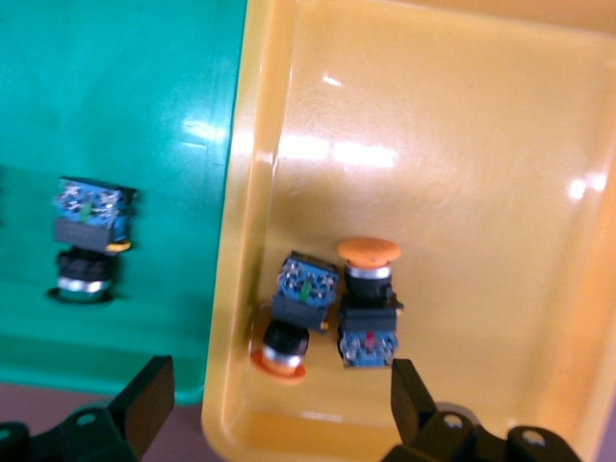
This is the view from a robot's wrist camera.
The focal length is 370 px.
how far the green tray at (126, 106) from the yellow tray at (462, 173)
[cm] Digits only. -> 22.0
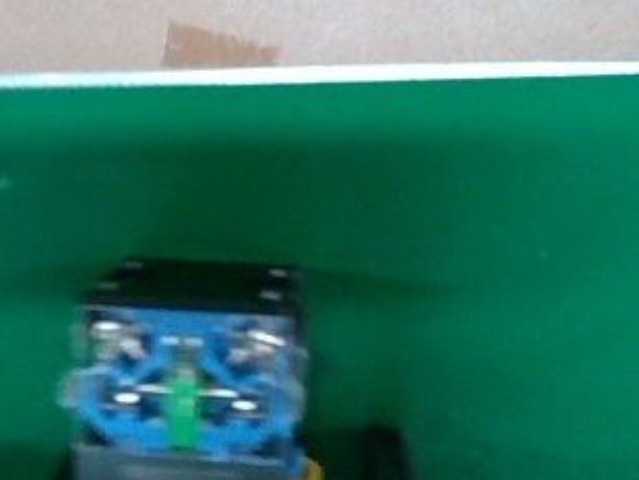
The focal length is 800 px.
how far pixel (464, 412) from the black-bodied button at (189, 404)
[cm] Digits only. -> 5.3
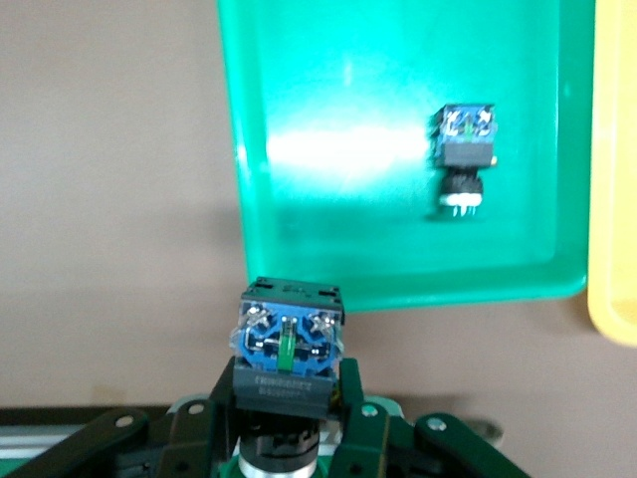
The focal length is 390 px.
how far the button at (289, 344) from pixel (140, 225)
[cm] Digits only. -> 22.7
